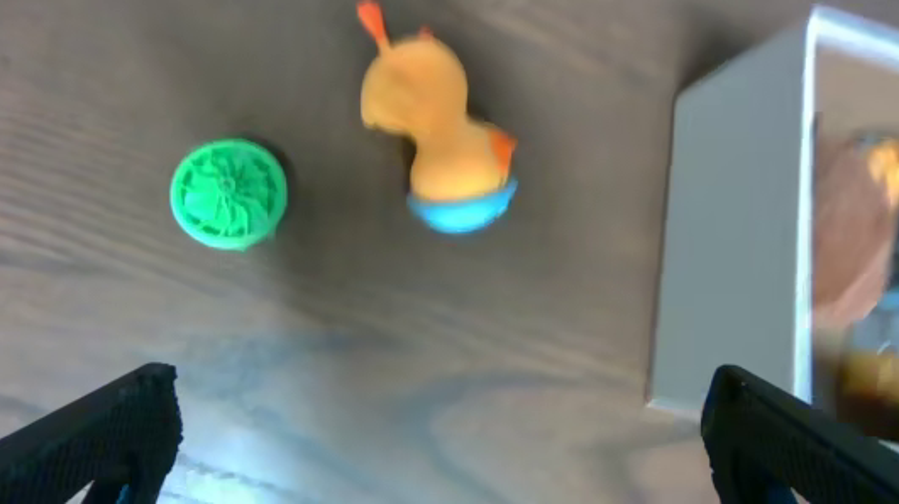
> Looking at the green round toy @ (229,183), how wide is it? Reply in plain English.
The green round toy @ (229,183) is roughly 52 millimeters across.
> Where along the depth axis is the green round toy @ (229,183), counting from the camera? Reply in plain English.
The estimated depth of the green round toy @ (229,183) from the camera is 252 millimeters.
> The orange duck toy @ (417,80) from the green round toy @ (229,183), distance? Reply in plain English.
Going straight from the orange duck toy @ (417,80) to the green round toy @ (229,183) covers 99 millimeters.
